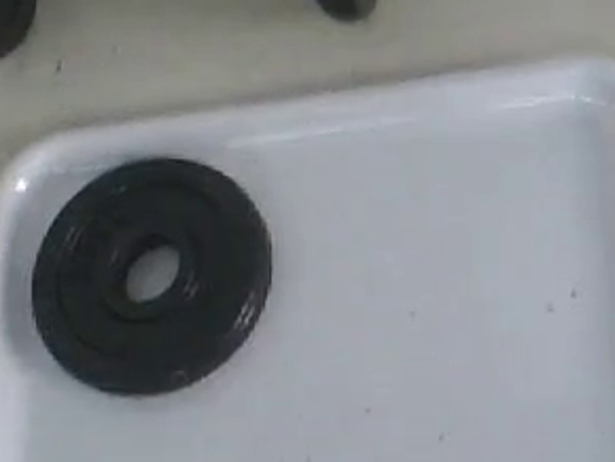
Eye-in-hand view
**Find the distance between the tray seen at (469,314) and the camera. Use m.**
The tray seen at (469,314) sits about 0.376 m away.

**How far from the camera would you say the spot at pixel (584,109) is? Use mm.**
Maybe 397 mm.

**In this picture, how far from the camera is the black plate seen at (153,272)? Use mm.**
The depth is 413 mm.

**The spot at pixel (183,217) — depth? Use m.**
Somewhere near 0.409 m.

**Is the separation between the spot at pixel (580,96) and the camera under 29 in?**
Yep.

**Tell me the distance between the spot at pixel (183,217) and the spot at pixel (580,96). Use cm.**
15.9 cm

